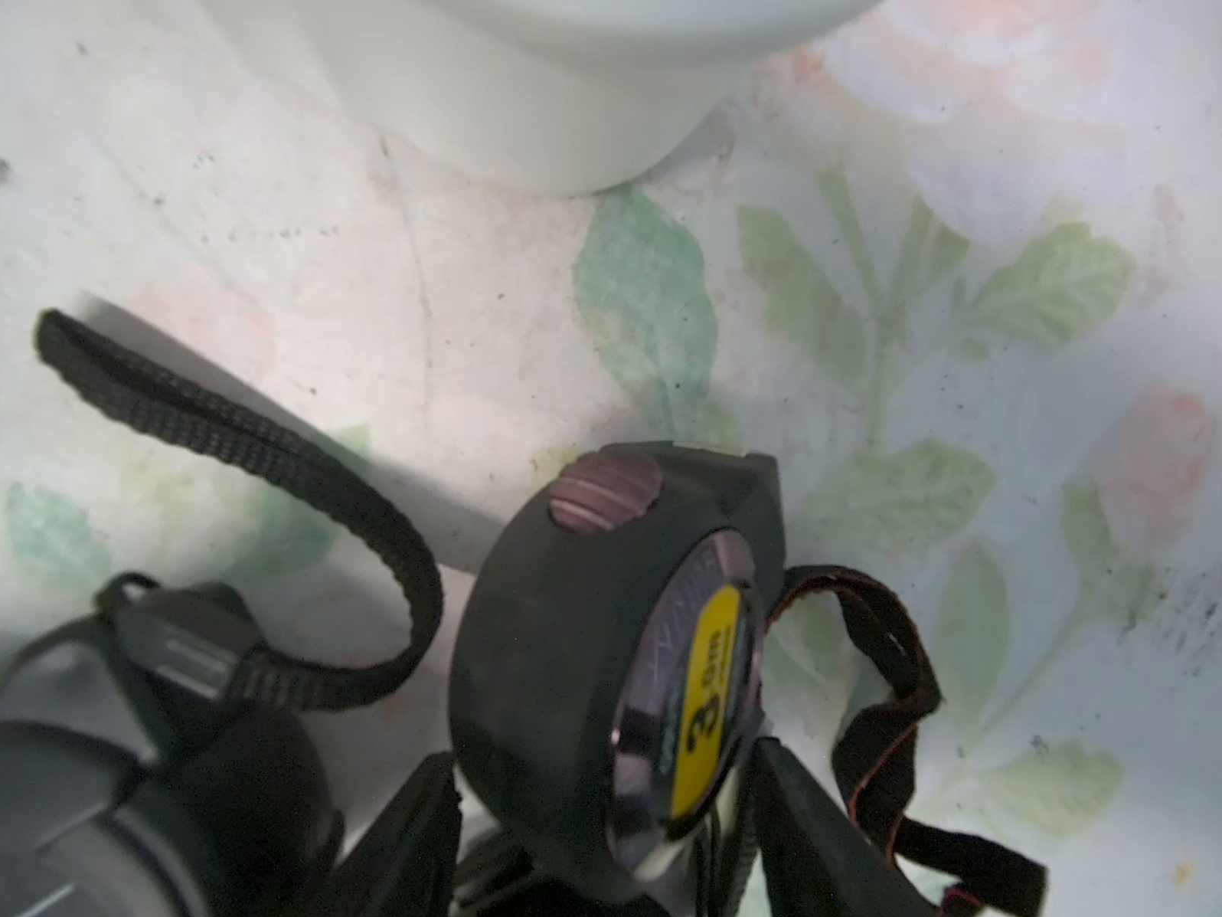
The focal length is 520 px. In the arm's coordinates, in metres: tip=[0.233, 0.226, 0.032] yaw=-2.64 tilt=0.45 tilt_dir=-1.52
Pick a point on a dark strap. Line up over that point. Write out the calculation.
Dark strap: at (129, 388)
Going straight down, the gripper lands at: (597, 771)
Gap right in the image ~ -0.078 m
Gap up in the image ~ 0.064 m
Image right, in the arm's axes = (cos(yaw), sin(yaw)) = (cos(-2.64), sin(-2.64)) = (-0.877, -0.481)
Image up, in the arm's axes = (-sin(yaw), cos(yaw)) = (0.481, -0.877)
Move = gap right * image right + gap up * image up = -0.078 * (-0.877, -0.481) + 0.064 * (0.481, -0.877) = (0.099, -0.019) m
New position = tip + move = (0.233, 0.226) + (0.099, -0.019) = (0.332, 0.207) m
Distance to move = sqrt(0.099**2 + (-0.019)**2) = 0.101 m
Lined up before the move (within 0.02 m)? 0.101 >= 0.02, so no
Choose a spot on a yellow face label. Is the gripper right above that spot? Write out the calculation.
Yellow face label: at (706, 706)
Going straight down, the gripper lands at: (597, 771)
Gap right in the image ~ 0.016 m
Gap up in the image ~ 0.016 m
Image right, in the arm's axes = (cos(yaw), sin(yaw)) = (cos(-2.64), sin(-2.64)) = (-0.877, -0.481)
Image up, in the arm's axes = (-sin(yaw), cos(yaw)) = (0.481, -0.877)
Move = gap right * image right + gap up * image up = 0.016 * (-0.877, -0.481) + 0.016 * (0.481, -0.877) = (-0.006, -0.022) m
New position = tip + move = (0.233, 0.226) + (-0.006, -0.022) = (0.227, 0.204) m
Distance to move = sqrt((-0.006)**2 + (-0.022)**2) = 0.023 m
Lined up (within 0.02 m)? 0.023 >= 0.02, so no
